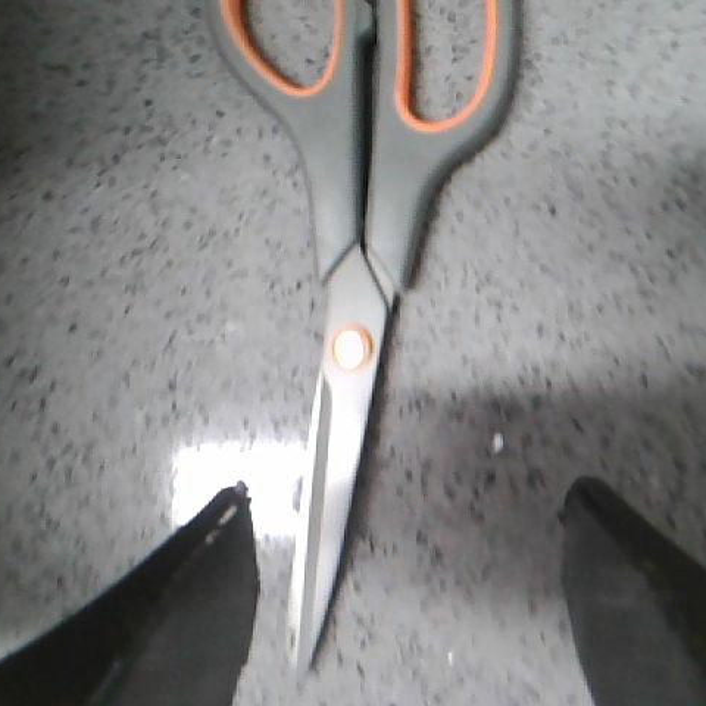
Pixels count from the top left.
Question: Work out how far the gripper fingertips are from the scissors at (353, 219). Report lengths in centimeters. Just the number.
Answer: 8.8

